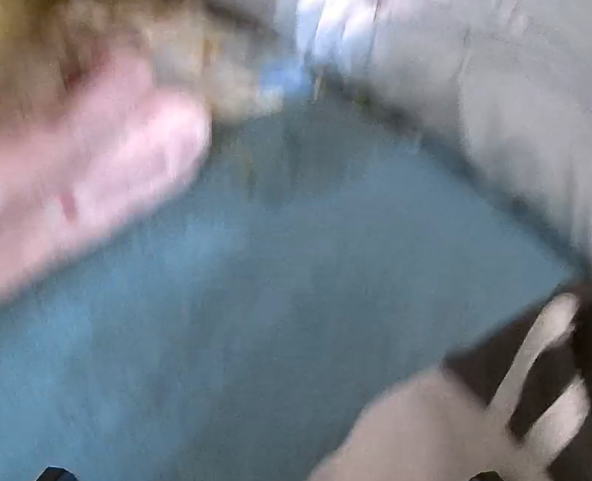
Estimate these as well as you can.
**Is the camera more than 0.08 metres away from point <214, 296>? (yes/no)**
Yes

